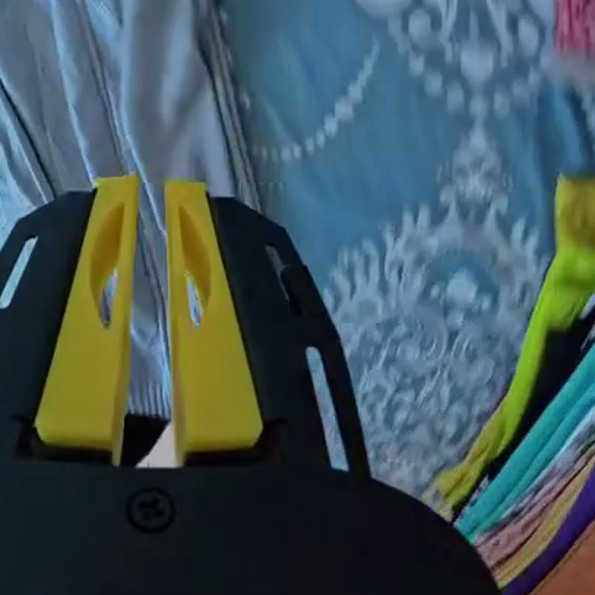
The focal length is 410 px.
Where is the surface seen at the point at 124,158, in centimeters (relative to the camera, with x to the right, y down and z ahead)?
(-26.8, -21.7, 58.0)

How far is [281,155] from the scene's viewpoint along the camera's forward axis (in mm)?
521

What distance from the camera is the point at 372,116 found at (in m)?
0.471

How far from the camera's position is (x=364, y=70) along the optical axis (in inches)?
17.71

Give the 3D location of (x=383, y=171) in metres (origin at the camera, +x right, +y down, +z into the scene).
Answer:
(0.111, -0.146, 0.494)

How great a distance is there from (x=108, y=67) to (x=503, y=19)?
560mm

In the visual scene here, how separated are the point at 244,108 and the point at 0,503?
54.3 cm

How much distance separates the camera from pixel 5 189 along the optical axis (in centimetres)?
71.1

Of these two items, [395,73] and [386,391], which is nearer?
[395,73]

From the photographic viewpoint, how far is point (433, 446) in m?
0.627

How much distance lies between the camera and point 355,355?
0.607 m

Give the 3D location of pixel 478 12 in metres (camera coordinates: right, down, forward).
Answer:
(0.234, -0.294, 0.385)

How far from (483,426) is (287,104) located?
526 millimetres

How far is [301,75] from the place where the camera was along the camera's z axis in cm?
47.1

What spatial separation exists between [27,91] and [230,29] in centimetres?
42.5

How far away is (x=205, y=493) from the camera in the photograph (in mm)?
55

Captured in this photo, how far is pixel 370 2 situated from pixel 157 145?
36.1cm

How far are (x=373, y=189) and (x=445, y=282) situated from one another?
14.9 centimetres

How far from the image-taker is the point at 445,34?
407mm
